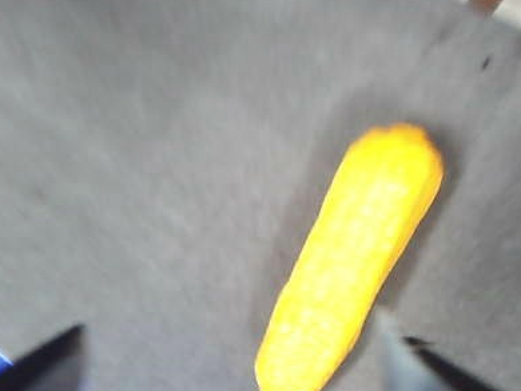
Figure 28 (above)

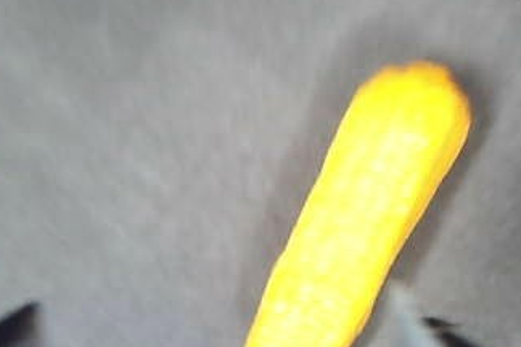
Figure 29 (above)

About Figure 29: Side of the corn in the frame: right.
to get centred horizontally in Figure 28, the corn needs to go left.
